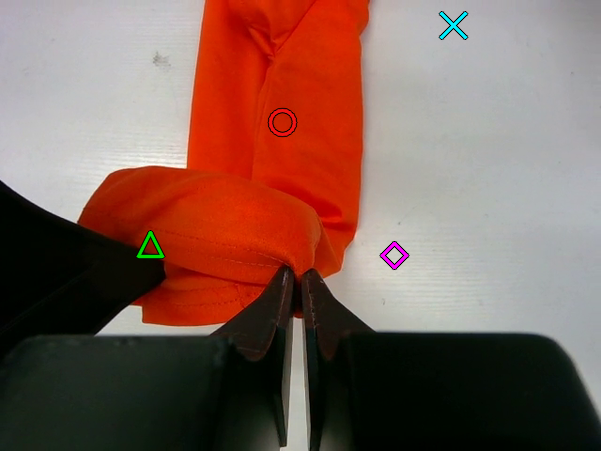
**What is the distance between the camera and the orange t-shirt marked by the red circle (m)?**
Roughly 0.312 meters.

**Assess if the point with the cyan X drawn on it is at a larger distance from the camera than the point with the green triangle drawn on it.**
yes

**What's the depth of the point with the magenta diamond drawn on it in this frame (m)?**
0.312 meters from the camera.

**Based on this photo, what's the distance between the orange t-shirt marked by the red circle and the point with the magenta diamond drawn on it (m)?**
It comes to 0.147 meters.

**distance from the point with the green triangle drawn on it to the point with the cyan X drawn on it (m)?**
~0.343 meters

